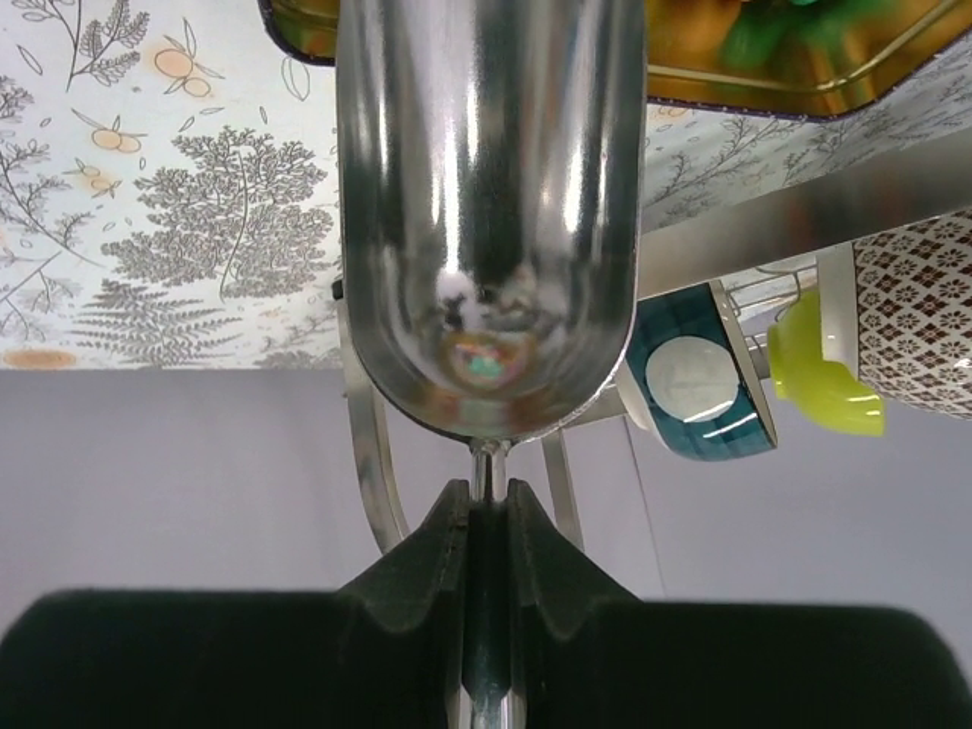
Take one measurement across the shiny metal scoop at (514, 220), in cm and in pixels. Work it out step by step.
True size ≈ 4.8 cm
Endpoints: (342, 220), (638, 220)
Size in the image = 638 - 342 = 296 px
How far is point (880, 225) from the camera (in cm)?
22.4
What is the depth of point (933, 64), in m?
0.27
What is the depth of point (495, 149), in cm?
9.0
